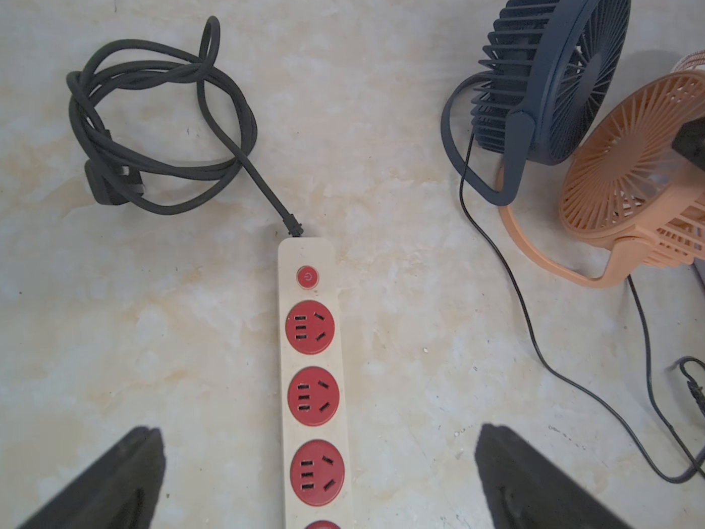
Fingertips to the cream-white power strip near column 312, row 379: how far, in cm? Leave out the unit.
14.8
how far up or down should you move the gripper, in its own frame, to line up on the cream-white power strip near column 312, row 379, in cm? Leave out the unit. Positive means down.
10.0
